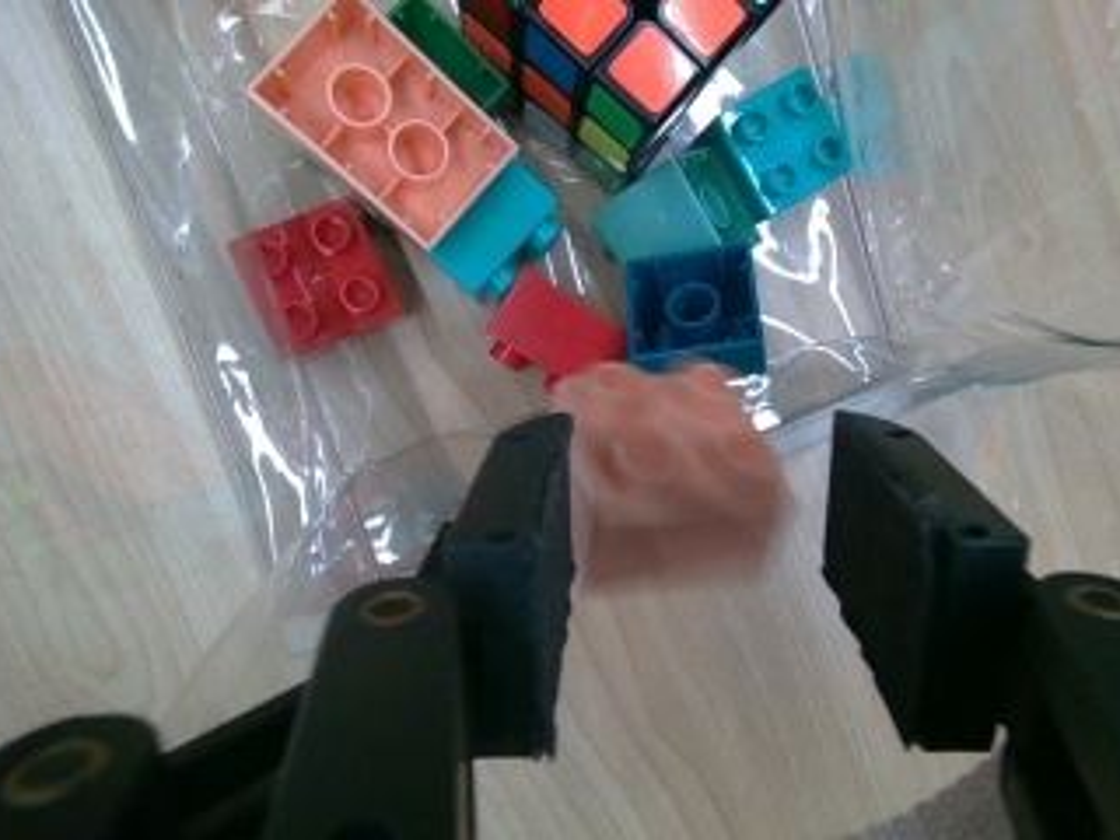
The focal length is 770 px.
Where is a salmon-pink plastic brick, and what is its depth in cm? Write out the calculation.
Position in the image: (355, 92)
Endpoints: (338, 170), (433, 63)
Apparent size = sqrt((433 - 338)^2 + (170 - 63)^2) = 143 px
Actual size: about 3.1 cm
Distance = focal length * actual size / apparent size = 770 * 3.1 / 143 = 16.7 cm
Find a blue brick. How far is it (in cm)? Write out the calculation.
Position in the image: (687, 288)
Endpoints: (632, 316), (758, 308)
Apparent size = sqrt((758 - 632)^2 + (316 - 308)^2) = 126 px
Actual size: about 3.1 cm
Distance = focal length * actual size / apparent size = 770 * 3.1 / 126 = 18.9 cm
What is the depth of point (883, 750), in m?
0.26
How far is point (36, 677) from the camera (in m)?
0.20
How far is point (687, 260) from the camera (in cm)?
19.4
